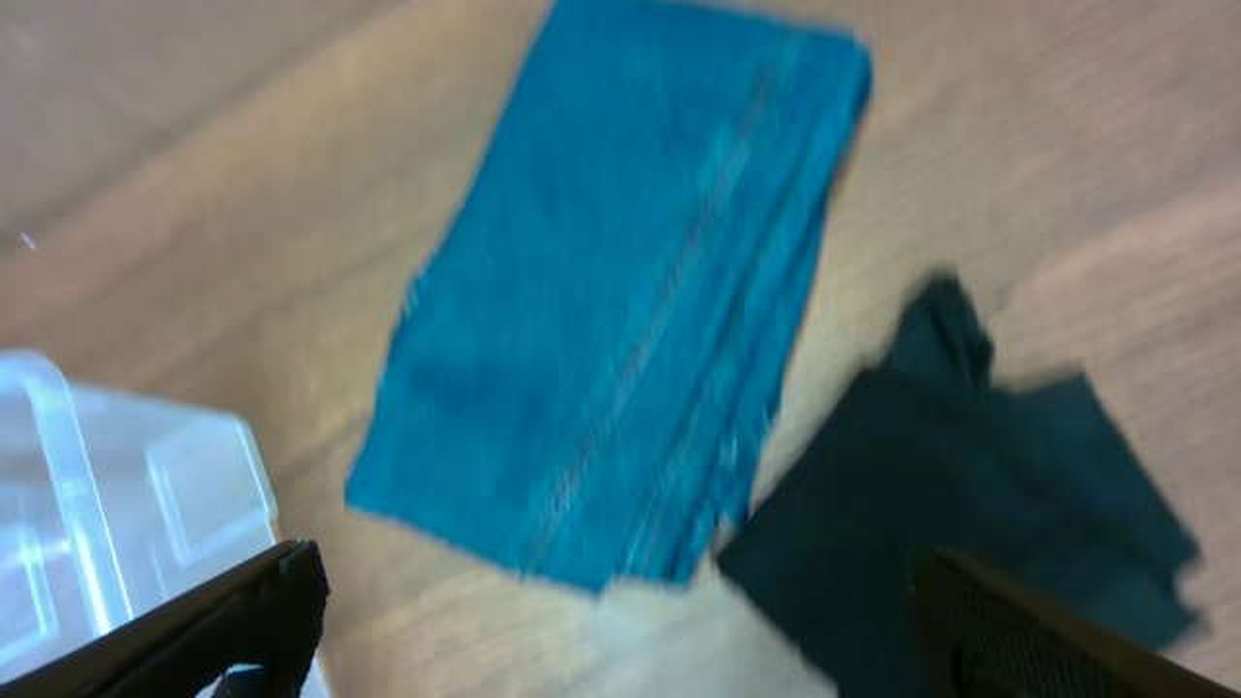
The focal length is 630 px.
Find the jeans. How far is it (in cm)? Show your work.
Location: (578, 398)
Opposite edges: (448, 235), (793, 336)
Span in pixels = √((793 - 448)² + (336 - 235)²) = 359 px
Actual span ≈ 18.4 cm
Distance from the camera = focal length × actual span / span in pixels = 630 × 18.4 / 359 = 32.3 cm
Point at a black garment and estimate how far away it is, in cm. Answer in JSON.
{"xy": [976, 468], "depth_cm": 30.6}
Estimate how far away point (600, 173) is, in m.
0.319
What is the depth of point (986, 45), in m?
0.355
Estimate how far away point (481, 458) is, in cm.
30.0
